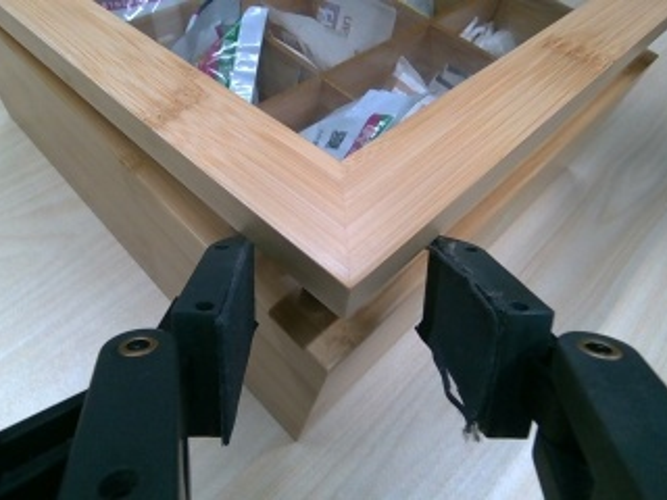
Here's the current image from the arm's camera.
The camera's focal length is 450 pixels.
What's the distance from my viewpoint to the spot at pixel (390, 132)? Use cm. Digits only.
10.2
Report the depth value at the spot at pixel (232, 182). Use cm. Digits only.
9.0
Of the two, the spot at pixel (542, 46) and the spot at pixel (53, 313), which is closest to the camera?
spot at pixel (542, 46)
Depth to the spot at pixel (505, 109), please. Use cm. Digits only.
11.6
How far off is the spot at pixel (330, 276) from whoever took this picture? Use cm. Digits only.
8.2
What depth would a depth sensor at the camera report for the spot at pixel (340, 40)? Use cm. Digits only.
20.3
